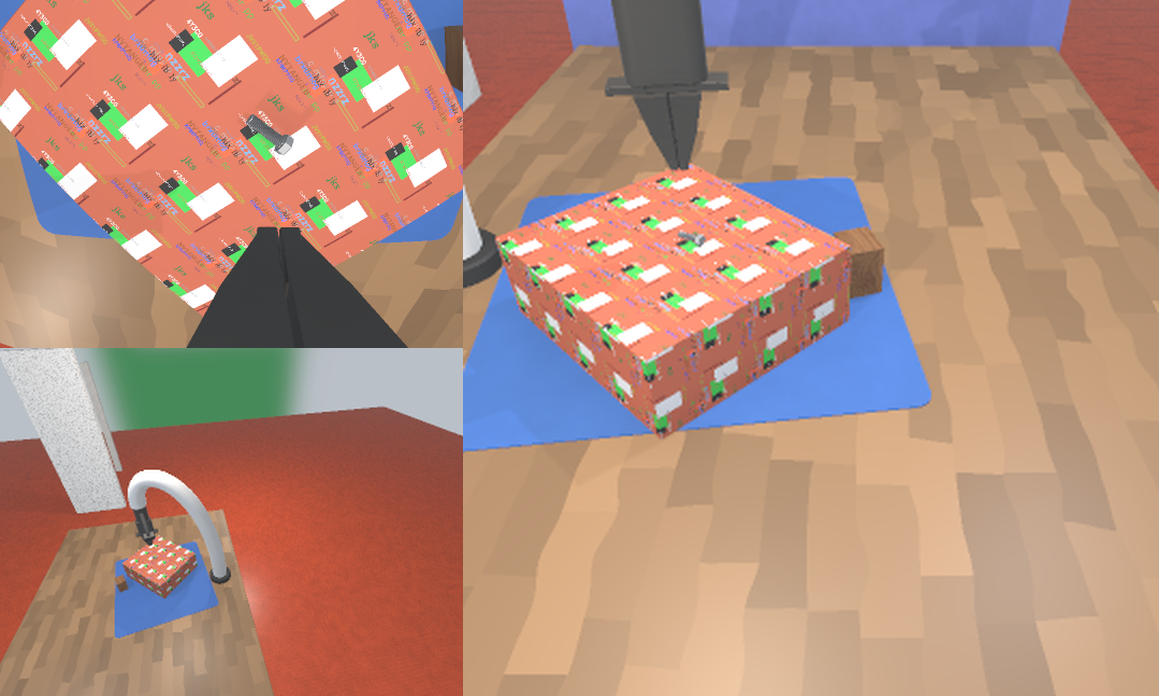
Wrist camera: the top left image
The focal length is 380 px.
Based on this photo, what's the distance between the bolt at (270, 135) and the box at (215, 50)?
Approximately 47 mm.
At what distance from the camera does the bolt at (270, 135) appear?
Approximately 177 mm.
Tell me the distance from the viewpoint to the box at (215, 50).
Approximately 165 mm.
